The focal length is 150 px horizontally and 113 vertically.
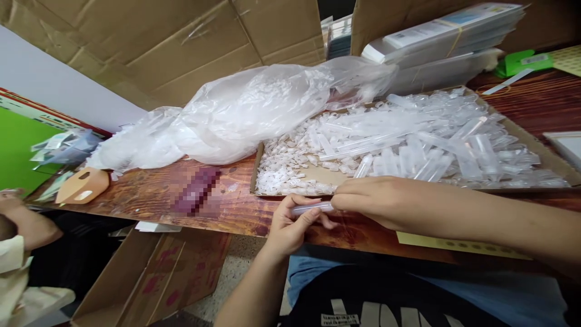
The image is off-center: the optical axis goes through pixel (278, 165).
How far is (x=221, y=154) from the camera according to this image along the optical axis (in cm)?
38.1

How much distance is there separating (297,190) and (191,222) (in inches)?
11.36

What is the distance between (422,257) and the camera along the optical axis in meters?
0.199

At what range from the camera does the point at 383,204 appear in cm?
12.2

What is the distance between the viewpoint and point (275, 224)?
0.217m

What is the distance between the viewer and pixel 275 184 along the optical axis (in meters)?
0.321

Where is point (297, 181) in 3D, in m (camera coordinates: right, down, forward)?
(0.040, 0.045, 0.311)

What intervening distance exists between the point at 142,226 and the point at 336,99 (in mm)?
755

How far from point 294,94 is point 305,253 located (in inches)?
18.38

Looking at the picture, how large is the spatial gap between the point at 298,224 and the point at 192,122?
0.875 feet

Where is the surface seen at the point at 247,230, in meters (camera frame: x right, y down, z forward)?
(-0.065, 0.177, 0.299)

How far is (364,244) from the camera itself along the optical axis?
0.740ft

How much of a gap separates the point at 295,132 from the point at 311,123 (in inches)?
1.97

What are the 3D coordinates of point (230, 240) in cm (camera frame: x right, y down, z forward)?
(-33.8, 68.8, 101.4)

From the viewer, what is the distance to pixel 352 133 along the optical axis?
305 millimetres

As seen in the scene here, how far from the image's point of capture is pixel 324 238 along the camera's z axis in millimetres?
245

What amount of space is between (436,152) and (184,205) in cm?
56.7

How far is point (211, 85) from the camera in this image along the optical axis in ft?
0.800
